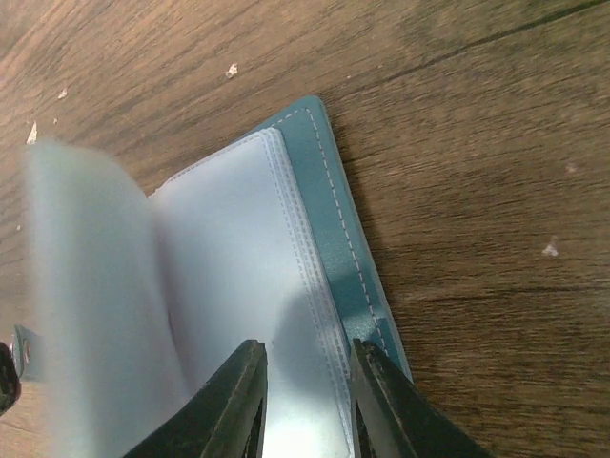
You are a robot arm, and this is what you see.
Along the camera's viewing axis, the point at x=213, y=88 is 14.5 cm out.
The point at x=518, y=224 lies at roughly 8.4 cm from the camera.
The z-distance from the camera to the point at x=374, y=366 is 7.7 cm.
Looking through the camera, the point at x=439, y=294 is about 9.2 cm away.
